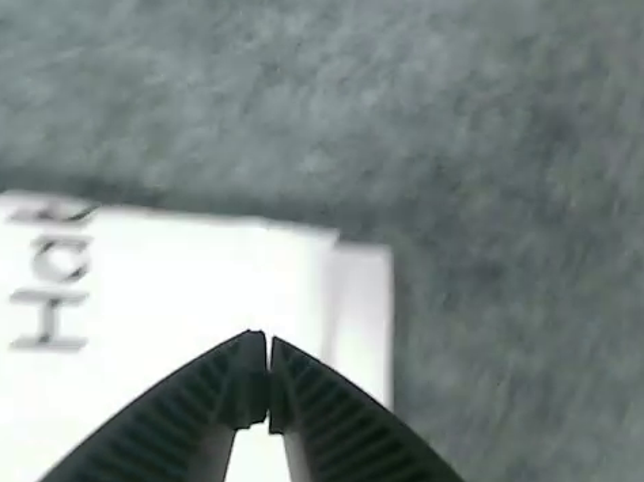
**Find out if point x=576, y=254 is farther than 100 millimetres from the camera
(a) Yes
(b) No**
a

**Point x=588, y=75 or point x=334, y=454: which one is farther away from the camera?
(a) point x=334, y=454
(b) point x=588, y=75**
b

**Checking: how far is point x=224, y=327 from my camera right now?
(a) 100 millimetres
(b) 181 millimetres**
b

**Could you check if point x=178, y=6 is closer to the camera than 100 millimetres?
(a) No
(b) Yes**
a

